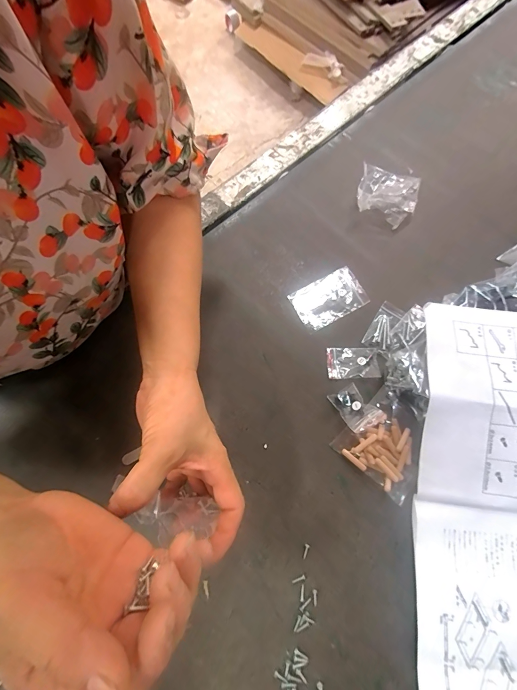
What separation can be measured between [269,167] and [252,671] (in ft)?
2.02

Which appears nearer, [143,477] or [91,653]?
[91,653]

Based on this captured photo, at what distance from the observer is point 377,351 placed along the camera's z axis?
1.272ft

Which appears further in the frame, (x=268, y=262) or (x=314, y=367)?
(x=268, y=262)

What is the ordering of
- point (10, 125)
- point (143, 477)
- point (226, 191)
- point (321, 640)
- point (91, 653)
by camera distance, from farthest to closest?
point (226, 191) → point (321, 640) → point (143, 477) → point (10, 125) → point (91, 653)

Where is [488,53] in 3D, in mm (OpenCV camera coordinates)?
(413, -522, 571)

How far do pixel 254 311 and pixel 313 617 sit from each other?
32.9 centimetres

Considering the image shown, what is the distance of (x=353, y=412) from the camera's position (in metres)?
0.35

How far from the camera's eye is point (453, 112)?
20.91 inches

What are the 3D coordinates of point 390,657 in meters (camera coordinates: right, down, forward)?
(0.122, 0.290, 0.295)

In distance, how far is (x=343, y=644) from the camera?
0.30 meters

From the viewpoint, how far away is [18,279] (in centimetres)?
20.4

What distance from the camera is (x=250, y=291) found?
42.3 cm

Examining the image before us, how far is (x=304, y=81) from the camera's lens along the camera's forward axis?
1.72 m

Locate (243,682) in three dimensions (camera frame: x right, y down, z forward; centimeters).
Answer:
(-1.4, 31.0, 29.2)

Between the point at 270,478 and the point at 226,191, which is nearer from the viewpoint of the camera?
the point at 270,478

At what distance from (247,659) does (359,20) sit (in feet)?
7.48

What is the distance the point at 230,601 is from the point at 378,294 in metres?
0.38

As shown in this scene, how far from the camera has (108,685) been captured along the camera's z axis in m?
0.12

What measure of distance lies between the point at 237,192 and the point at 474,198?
352 millimetres

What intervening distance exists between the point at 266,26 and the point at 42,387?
7.584 feet

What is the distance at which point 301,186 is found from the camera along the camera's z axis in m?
0.48

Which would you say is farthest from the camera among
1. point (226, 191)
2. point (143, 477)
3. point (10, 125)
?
point (226, 191)
